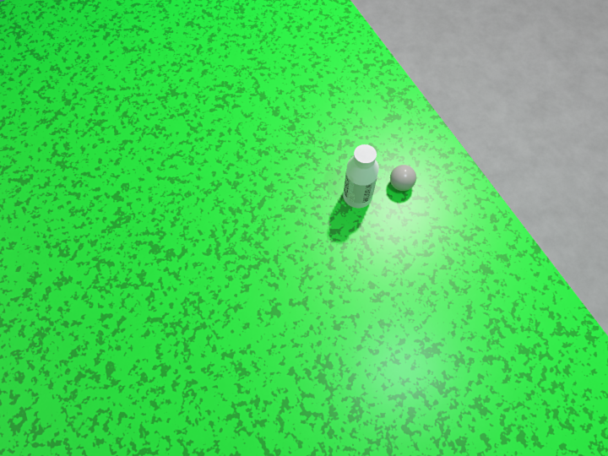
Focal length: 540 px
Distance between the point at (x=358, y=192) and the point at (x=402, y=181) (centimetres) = 7
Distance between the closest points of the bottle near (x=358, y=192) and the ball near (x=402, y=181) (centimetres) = 3
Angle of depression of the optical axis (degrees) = 63
